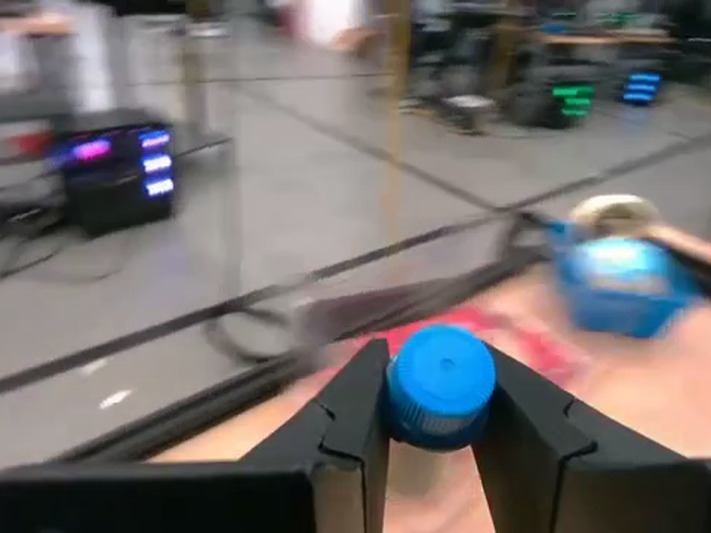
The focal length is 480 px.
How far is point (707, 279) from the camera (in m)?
0.580
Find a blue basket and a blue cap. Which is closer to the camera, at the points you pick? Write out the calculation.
Blue basket: pixel (606, 310), depth ≈ 47.1 cm
Blue cap: pixel (442, 370), depth ≈ 8.0 cm
Comparison: 8.0 < 47.1
Answer: blue cap
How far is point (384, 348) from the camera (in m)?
0.099
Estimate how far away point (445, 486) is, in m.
0.310
